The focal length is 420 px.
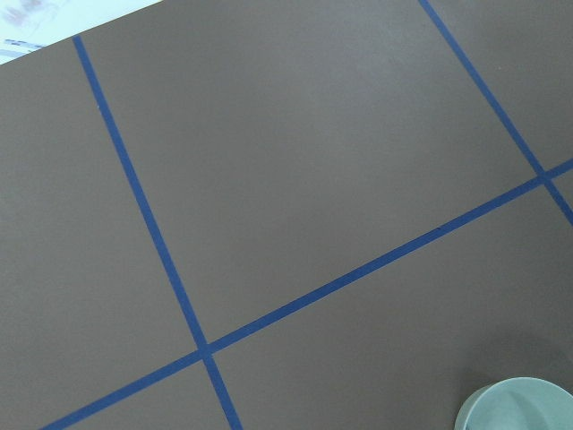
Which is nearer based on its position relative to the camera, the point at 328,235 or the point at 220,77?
the point at 328,235

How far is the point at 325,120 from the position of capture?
18.57 inches

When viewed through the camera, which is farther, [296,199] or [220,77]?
[220,77]

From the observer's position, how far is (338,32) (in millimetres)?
500

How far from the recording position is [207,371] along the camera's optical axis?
0.41 metres

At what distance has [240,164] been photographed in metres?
0.46

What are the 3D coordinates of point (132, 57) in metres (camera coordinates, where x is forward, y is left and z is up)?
(0.488, 0.182, 0.187)

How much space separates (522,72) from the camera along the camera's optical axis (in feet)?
1.61

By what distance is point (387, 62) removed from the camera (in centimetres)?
49.1

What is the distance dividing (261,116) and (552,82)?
345 mm

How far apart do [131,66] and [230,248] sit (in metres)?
0.25

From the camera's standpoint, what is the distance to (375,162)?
0.46m

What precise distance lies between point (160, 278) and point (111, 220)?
8.3 centimetres

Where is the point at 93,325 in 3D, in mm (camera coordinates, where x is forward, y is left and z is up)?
(414, 192, -109)

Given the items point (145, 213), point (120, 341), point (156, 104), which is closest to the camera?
point (120, 341)

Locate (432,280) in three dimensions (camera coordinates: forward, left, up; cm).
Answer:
(42.9, -15.1, -6.6)

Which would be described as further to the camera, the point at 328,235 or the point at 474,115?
the point at 474,115

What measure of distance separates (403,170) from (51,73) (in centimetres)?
41.9

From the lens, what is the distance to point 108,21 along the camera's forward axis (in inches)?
19.70

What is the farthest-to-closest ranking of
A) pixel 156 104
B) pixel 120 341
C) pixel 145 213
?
pixel 156 104 > pixel 145 213 > pixel 120 341

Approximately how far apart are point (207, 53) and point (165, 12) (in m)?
0.08

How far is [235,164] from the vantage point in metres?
0.46

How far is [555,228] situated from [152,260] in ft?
1.41
